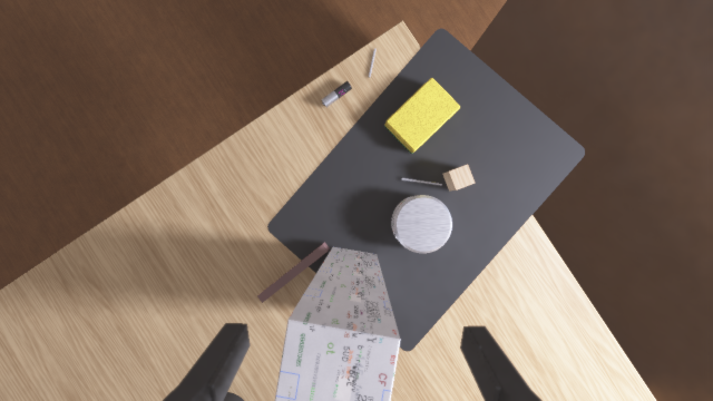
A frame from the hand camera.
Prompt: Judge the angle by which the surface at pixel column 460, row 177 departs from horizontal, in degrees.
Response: 0°

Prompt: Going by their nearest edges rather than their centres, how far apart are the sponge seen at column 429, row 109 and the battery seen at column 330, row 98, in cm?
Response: 7.6 cm

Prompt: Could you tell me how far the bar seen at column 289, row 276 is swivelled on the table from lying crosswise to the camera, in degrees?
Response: 38°

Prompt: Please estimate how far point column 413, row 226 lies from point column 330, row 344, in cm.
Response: 23.7 cm

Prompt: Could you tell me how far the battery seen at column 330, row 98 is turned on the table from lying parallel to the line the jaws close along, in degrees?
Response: 37°

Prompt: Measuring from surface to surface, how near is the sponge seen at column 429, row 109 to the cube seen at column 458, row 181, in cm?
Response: 5.6 cm

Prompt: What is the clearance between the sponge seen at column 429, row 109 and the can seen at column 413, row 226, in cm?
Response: 6.6 cm

